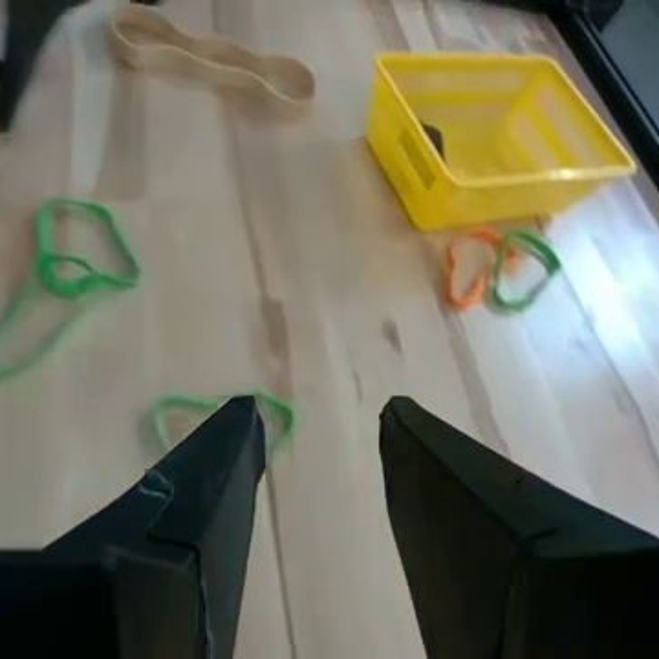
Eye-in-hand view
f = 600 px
Depth to the yellow basket near [535, 152], please. Report lengths in mm.
=> Approximately 437 mm.
What horizontal-and-vertical displacement aligns the gripper with the yellow basket near [535, 152], in mm?
=> 182 mm to the right and 21 mm up to line up with the yellow basket near [535, 152].
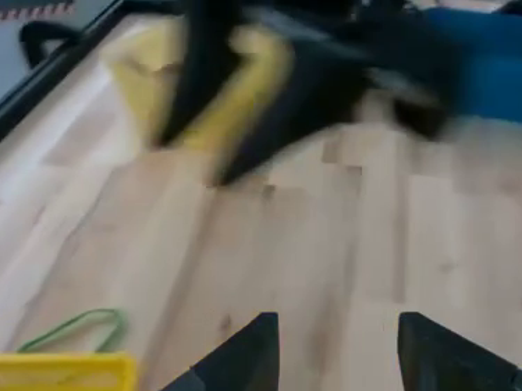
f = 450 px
Depth to the yellow basket near [3, 387], please. Report lengths in mm.
=> Approximately 248 mm.
What horizontal-and-vertical displacement aligns the gripper with the yellow basket near [3, 387], in mm?
=> 175 mm to the left and 100 mm down to line up with the yellow basket near [3, 387].
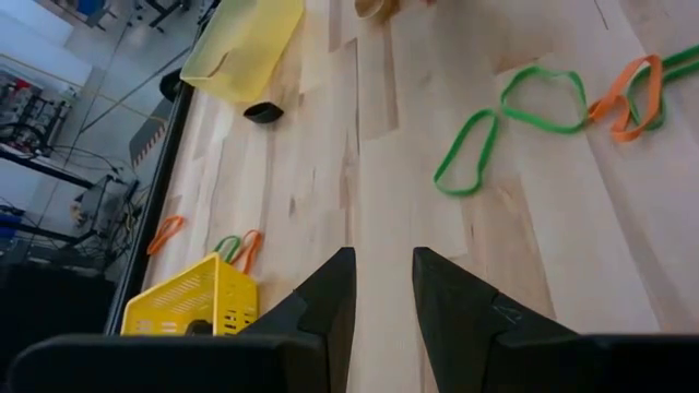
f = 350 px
Depth to the bright yellow basket near [216, 283], please. Report lengths in mm.
=> Approximately 298 mm.
What horizontal-and-vertical displacement aligns the gripper with the bright yellow basket near [216, 283], in mm?
=> 125 mm to the left and 112 mm down to line up with the bright yellow basket near [216, 283].
